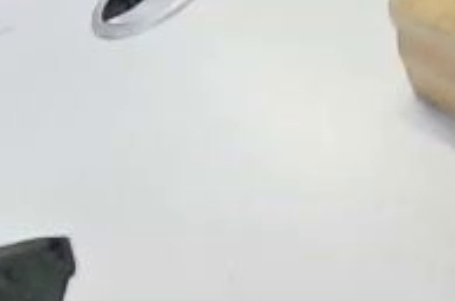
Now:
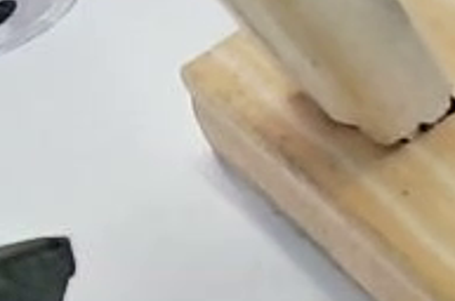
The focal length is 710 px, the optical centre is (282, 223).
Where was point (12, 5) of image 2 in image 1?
out of view
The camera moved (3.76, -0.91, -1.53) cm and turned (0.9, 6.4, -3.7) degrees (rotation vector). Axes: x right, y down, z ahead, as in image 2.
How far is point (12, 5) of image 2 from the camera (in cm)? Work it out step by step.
Match in image 1: out of view, so can't triangulate
Estimated depth ≈ 33.1 cm
